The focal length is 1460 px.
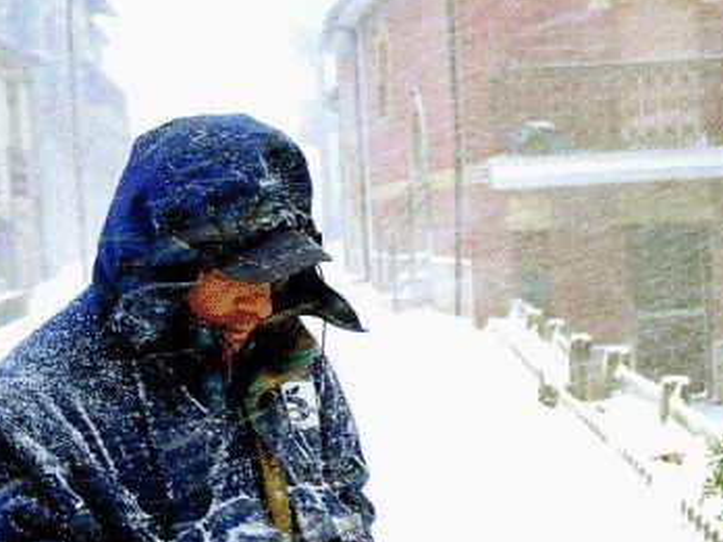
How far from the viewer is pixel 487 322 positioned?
18457 mm

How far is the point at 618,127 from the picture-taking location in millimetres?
17870

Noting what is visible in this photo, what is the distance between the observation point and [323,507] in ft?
6.81

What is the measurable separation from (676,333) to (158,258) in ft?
57.7

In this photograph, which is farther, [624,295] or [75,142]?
[75,142]

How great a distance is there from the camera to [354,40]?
28324 millimetres

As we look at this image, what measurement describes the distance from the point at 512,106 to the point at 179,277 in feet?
51.7

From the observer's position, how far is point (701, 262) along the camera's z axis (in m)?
19.0

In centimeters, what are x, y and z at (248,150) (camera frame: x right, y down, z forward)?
(-16, -17, 207)

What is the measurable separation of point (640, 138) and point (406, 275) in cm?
797

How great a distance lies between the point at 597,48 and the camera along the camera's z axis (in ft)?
60.4

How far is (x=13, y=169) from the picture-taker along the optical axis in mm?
34787

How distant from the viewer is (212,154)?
2039 mm

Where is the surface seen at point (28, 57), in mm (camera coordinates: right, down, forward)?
(-7610, -4897, 32934)

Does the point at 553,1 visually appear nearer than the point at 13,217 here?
Yes

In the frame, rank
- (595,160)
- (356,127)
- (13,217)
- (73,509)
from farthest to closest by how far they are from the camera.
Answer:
(13,217) > (356,127) > (595,160) > (73,509)

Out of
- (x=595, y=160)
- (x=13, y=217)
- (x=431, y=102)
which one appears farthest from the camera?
(x=13, y=217)

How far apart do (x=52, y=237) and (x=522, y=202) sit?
23948 millimetres

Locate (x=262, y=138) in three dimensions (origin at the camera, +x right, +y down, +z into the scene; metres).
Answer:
(-0.14, -0.19, 2.11)

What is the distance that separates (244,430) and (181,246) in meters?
0.27

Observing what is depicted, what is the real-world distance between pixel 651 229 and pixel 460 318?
2742 millimetres

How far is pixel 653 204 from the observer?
61.1 ft

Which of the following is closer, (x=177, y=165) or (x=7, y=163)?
(x=177, y=165)
